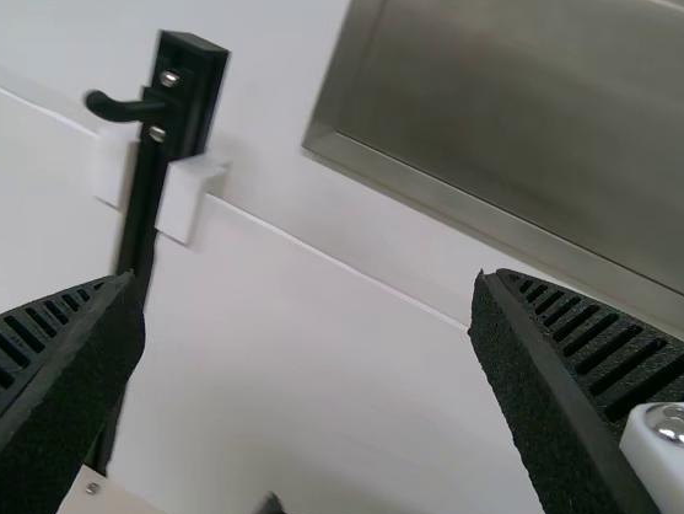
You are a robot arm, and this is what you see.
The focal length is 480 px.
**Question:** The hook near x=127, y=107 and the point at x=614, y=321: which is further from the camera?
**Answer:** hook near x=127, y=107

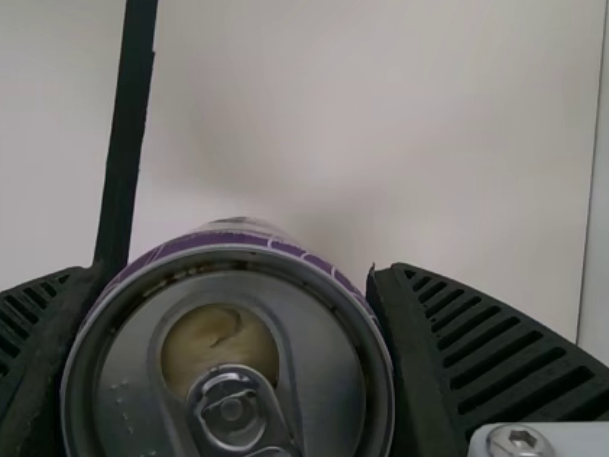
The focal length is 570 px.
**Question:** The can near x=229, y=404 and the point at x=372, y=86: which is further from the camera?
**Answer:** point at x=372, y=86

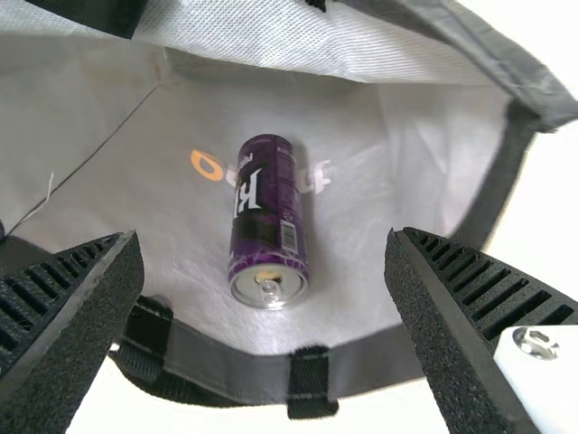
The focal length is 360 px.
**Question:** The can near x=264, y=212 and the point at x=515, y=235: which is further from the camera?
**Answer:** point at x=515, y=235

